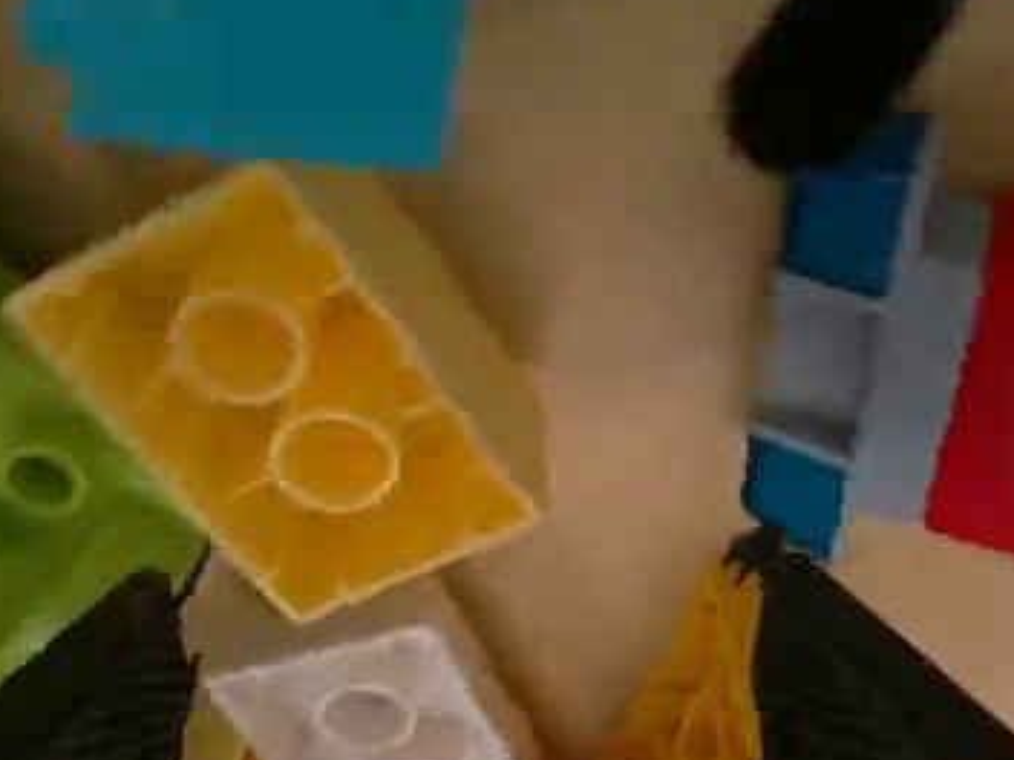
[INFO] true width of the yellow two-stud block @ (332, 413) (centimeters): 3.6
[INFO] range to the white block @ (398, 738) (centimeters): 15.0
